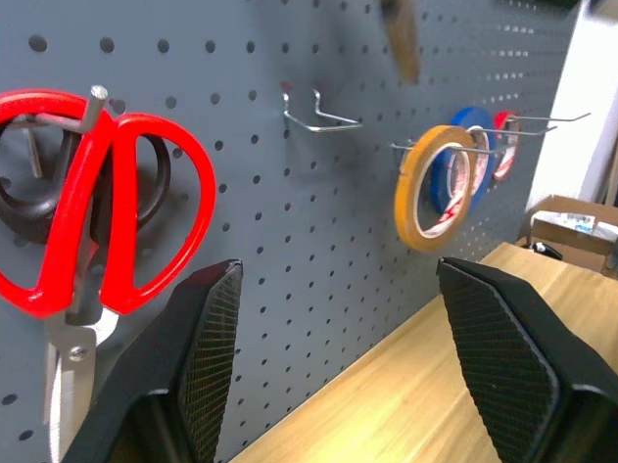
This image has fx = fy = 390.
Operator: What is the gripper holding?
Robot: The gripper isn't holding anything; its fingers are open.
Operator: is pixel [229, 162] more distant from the lens than the yellow tape roll at [434, 189]
Return JSON.
Robot: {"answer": false}
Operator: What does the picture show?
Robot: A robot gripper's view of a pegboard with scissors and tape rolls hanging on it above a wooden surface.
Operator: please estimate depth for pixel [123, 111]
(in millimeters) Return JSON.
Robot: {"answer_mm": 168}
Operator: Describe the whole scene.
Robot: A grey pegboard stands beside a light wooden surface, with red-handled scissors and rolls of tape hanging from metal hooks. Two dark gripper fingers with ridged pads reach in from the bottom. A cardboard box is visible in the background on the right.
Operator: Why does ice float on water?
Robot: Ice is less dense than liquid water because its molecules are spaced farther apart.
Operator: Estimate the camera's range to pixel [210, 197]. (in millimeters) Return JSON.
Robot: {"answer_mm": 175}
